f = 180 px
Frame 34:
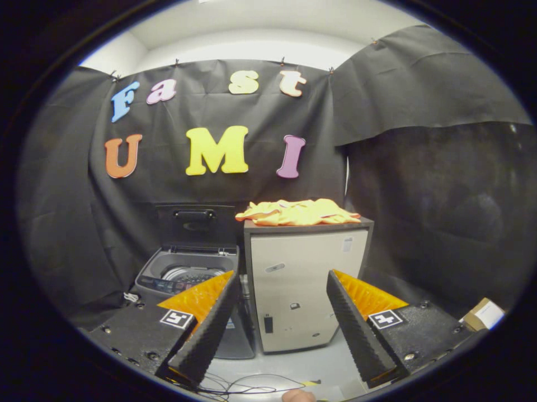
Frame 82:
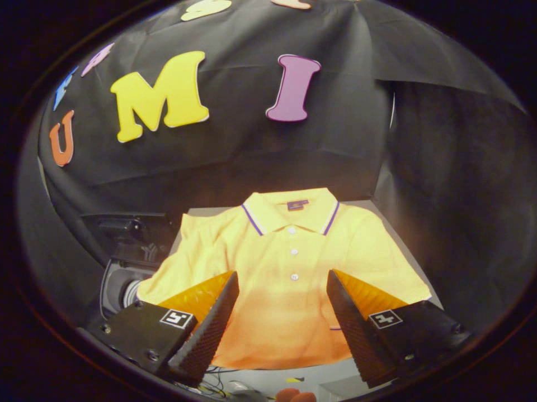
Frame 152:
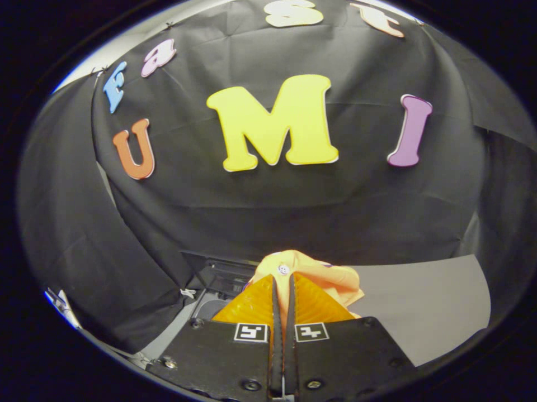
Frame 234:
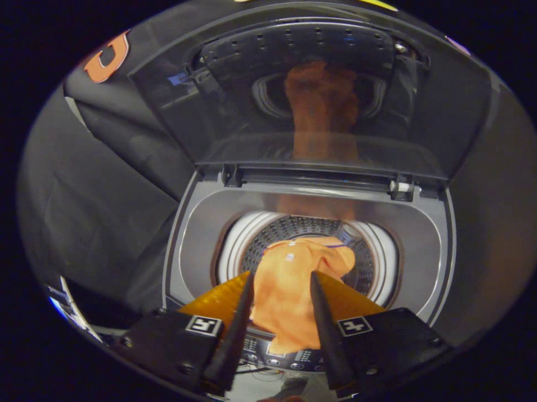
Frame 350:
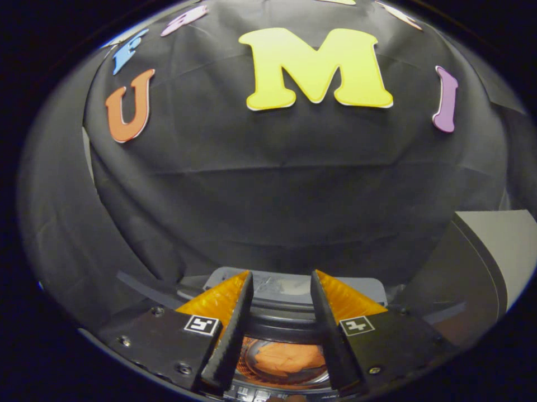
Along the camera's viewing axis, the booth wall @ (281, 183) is 50.1 centimeters out.
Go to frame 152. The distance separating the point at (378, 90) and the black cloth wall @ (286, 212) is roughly 57.5 centimeters.
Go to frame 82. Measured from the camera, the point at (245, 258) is 20.3 centimeters away.
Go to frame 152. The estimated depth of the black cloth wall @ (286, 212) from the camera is 65.7 centimeters.
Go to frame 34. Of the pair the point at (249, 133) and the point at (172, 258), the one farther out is the point at (249, 133).
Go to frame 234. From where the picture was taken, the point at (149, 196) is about 80.1 centimeters away.
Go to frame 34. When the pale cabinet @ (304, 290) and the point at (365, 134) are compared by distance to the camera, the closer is the pale cabinet @ (304, 290).
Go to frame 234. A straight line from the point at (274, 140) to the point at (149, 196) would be 88.0 centimeters long.
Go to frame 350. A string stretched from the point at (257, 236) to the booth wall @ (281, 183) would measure 25.0 centimeters.
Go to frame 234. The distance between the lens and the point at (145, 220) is 84.2 centimeters.
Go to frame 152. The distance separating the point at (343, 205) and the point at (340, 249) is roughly 27.0 centimeters.
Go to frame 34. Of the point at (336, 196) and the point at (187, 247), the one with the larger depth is the point at (336, 196).
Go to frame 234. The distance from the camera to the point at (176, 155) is 77.5 centimeters.
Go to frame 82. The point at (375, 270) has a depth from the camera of 16.0 centimeters.
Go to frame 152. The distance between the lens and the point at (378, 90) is 34.9 centimeters.
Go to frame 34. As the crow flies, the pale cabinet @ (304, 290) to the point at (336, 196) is 72.5 centimeters.
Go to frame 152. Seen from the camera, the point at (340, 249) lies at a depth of 72.3 centimeters.
